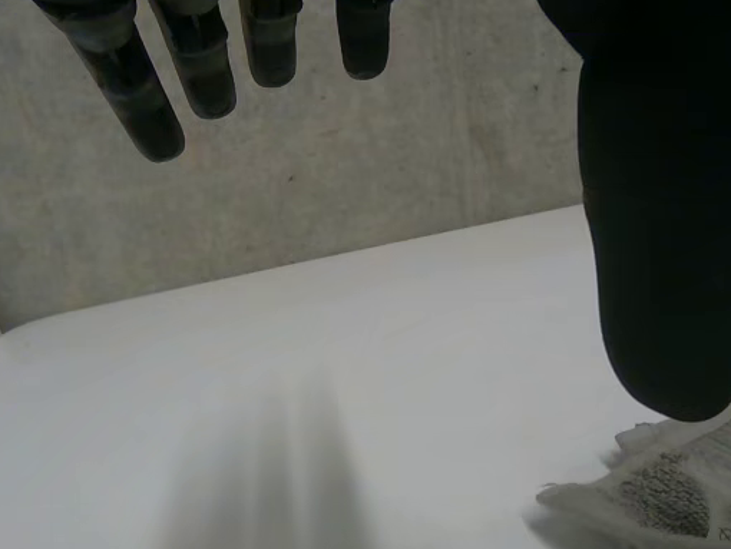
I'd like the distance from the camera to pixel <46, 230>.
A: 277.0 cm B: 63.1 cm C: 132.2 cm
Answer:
B
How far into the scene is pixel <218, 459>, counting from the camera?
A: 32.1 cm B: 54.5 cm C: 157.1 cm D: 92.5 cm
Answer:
A
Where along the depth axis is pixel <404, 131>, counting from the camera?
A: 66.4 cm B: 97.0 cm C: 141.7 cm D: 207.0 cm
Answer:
A
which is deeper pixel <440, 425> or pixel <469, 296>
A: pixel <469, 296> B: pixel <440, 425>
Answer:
A
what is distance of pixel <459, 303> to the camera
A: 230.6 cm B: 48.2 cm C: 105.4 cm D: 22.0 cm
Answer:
B
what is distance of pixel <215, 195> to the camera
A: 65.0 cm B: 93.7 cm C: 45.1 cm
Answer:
A
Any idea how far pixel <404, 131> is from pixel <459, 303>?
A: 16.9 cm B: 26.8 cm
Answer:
B
